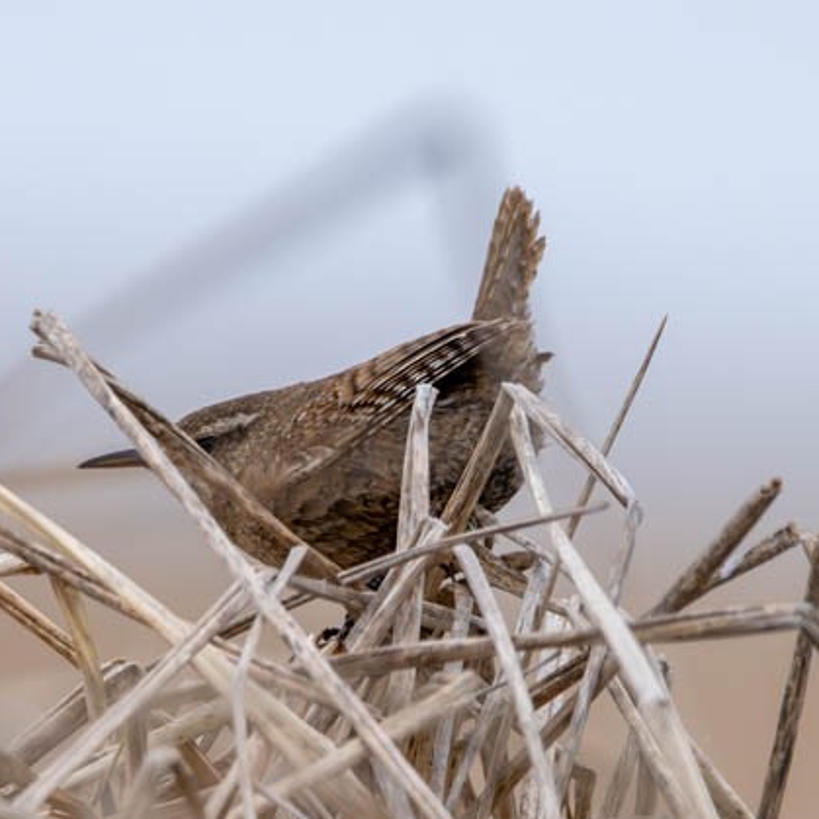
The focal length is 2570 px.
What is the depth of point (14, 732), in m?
0.389
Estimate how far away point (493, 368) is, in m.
0.534
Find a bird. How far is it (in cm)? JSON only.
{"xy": [370, 411], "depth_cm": 52.5}
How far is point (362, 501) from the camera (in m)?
0.512
